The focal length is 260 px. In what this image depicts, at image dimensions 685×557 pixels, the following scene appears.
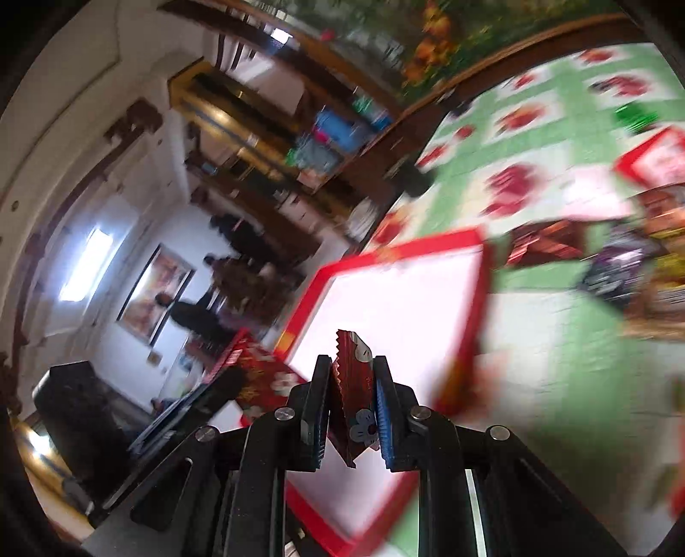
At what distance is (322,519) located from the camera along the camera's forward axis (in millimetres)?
148

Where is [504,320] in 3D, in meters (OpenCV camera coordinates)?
(0.104, 0.017, 0.155)

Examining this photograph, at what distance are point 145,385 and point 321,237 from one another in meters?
4.096

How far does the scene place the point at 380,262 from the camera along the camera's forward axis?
0.977 feet

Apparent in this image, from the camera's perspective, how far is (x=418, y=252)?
0.250m

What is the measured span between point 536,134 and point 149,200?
15.678ft

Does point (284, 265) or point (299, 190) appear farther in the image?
point (284, 265)

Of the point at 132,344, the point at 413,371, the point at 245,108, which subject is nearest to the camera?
the point at 413,371

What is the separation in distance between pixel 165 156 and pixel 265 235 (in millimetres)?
2053

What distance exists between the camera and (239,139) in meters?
1.840

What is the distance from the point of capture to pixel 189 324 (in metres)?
2.470

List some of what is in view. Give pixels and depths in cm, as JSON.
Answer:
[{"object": "red flowered snack packet", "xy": [355, 381], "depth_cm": 10.1}]

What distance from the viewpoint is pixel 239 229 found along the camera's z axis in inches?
129.11

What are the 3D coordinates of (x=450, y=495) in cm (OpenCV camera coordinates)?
(2.3, 4.6, 4.4)

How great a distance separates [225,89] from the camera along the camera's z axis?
156.9 centimetres

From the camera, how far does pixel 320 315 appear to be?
36.3 centimetres

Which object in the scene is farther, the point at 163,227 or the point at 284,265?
the point at 163,227

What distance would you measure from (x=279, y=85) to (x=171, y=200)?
9.529 ft
